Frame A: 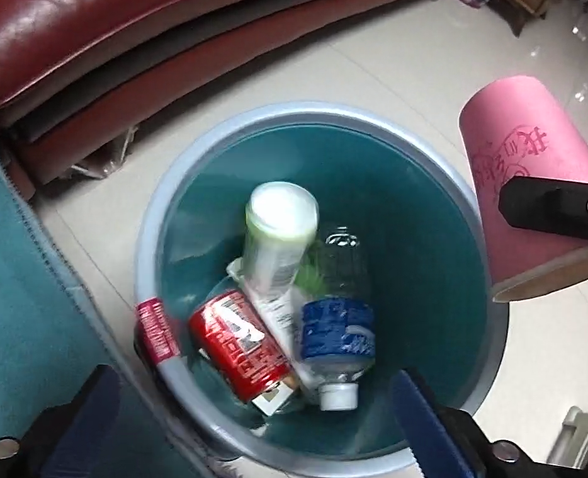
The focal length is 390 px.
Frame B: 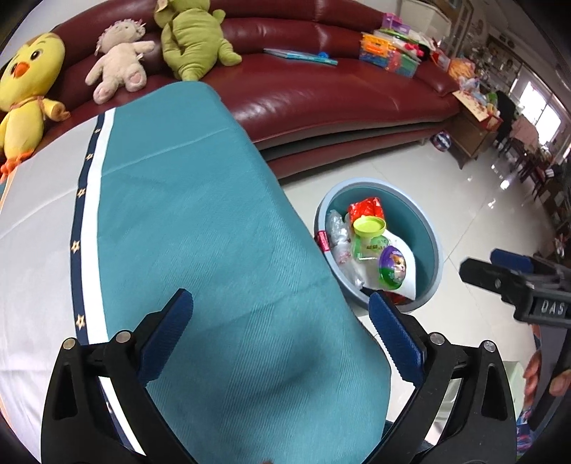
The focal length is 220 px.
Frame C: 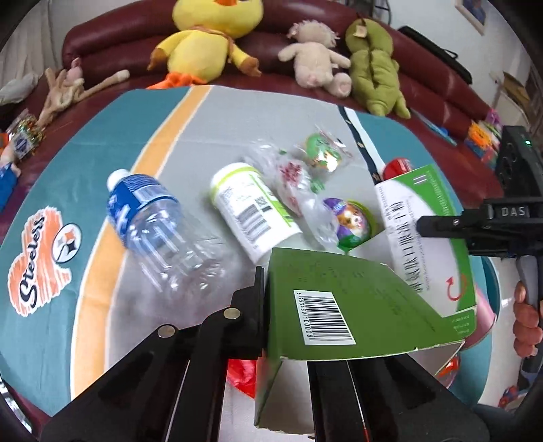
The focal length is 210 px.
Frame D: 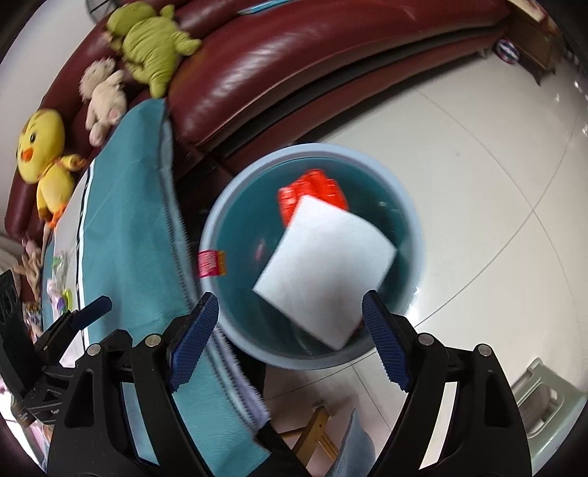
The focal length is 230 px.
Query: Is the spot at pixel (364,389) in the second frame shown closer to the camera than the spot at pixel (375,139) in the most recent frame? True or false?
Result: true
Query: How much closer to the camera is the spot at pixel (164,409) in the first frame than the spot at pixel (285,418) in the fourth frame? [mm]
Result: 384mm
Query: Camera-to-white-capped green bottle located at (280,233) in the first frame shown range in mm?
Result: 290mm
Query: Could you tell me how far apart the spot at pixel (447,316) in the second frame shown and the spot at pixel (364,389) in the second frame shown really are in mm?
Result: 849mm
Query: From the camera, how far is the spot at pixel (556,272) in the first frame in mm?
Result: 121mm
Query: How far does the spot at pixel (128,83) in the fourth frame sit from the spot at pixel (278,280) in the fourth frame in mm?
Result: 928mm
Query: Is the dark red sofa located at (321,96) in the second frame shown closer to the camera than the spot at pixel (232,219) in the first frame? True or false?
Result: false
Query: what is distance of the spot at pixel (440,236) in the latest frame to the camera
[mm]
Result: 539mm
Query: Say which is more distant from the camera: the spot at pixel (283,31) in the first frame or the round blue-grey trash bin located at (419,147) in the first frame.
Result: the spot at pixel (283,31) in the first frame
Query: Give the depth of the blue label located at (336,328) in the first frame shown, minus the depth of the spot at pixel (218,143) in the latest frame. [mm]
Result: -205mm
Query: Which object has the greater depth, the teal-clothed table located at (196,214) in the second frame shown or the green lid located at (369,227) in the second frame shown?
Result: the green lid
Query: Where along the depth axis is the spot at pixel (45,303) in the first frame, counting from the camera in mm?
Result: 135mm
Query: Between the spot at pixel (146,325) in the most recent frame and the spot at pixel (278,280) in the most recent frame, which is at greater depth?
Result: the spot at pixel (278,280) in the most recent frame
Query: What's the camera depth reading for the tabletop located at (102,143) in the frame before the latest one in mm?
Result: 278mm
